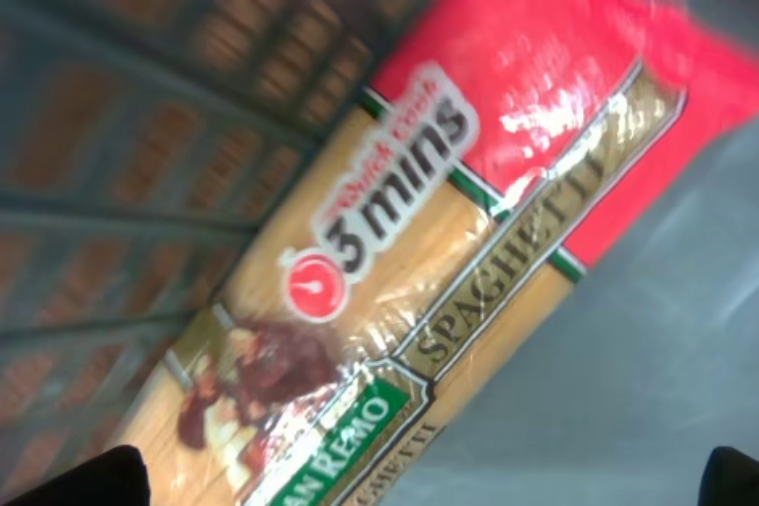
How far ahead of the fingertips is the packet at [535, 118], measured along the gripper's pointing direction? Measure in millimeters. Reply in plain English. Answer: The approach-axis offset between the TCP and the packet at [535, 118] is 72 mm.
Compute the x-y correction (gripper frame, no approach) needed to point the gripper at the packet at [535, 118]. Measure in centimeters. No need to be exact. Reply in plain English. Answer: To center the packet at [535, 118] on the tool axis, the gripper moves 3 cm to the right and 5 cm up.
